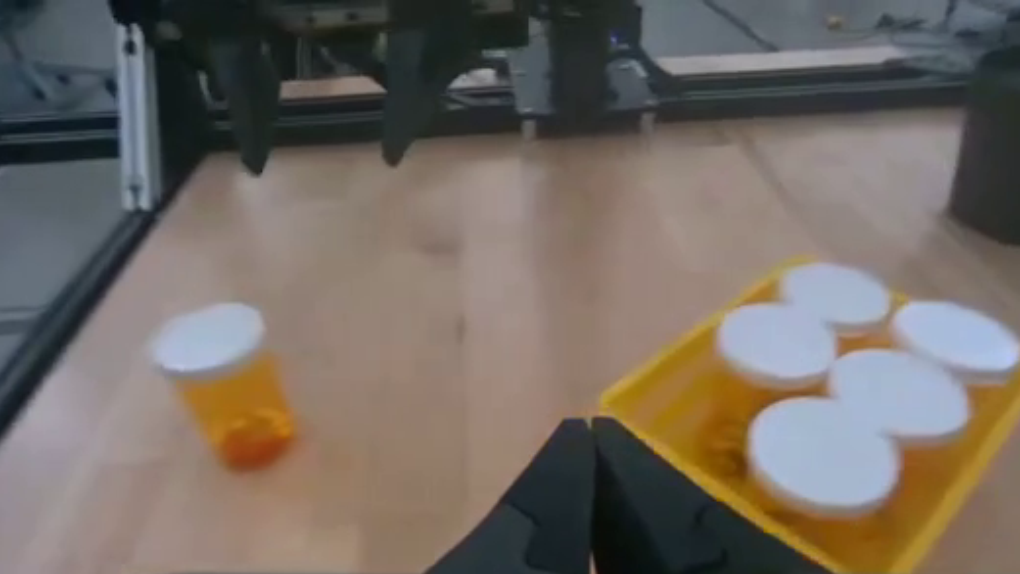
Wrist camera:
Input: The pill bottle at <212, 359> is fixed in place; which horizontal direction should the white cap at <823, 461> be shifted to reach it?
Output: left
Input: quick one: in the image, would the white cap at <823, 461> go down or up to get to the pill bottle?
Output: up
